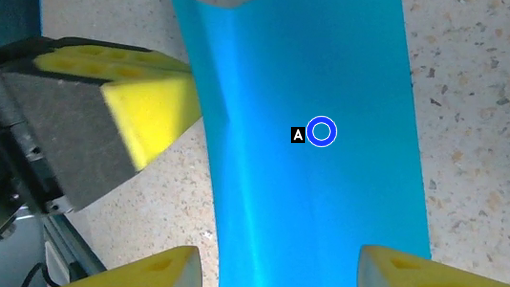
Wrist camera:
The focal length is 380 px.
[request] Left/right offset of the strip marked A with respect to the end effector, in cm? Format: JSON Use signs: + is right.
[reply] {"right_cm": 2.0}
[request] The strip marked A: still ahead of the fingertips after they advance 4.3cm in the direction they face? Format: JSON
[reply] {"result": true}
